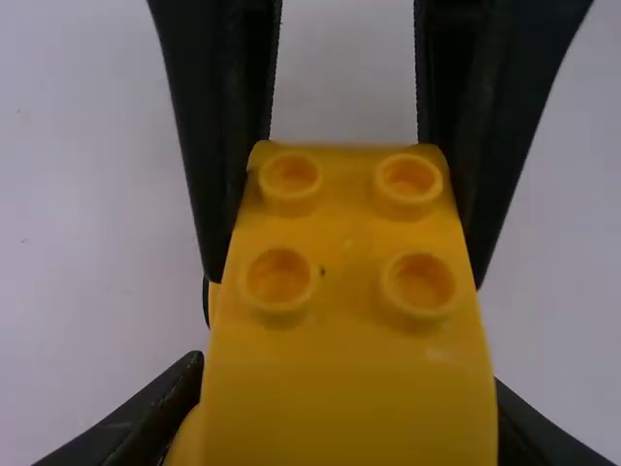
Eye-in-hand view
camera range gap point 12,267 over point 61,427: 2.3 centimeters.
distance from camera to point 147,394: 6.8 centimeters.
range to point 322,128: 15.2 centimeters.
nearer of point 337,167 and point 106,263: Point 337,167.
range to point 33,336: 10.6 centimeters.
